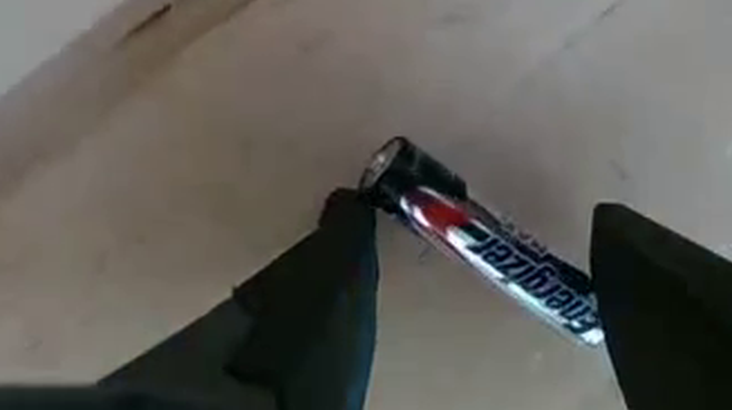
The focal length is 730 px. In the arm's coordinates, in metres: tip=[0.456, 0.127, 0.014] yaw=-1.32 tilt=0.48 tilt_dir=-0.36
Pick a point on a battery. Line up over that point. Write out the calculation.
Battery: at (486, 245)
Going straight down, the gripper lands at: (490, 241)
Offset right in the image ≈ -0.005 m
Offset up in the image ≈ 0.001 m
Image right, in the arm's axes = (cos(yaw), sin(yaw)) = (cos(-1.32), sin(-1.32)) = (0.248, -0.969)
Image up, in the arm's axes = (-sin(yaw), cos(yaw)) = (0.969, 0.248)
Move = offset right × image right + offset up × image up = -0.005 × (0.248, -0.969) + 0.001 × (0.969, 0.248) = (0.000, 0.005) m
Target = tip + move = (0.456, 0.127) + (0.000, 0.005) = (0.456, 0.132) m
Distance to move = √(0.000² + 0.005²) = 0.005 m
Lined up before the move (within 0.02 m)? 0.005 < 0.02, so yes
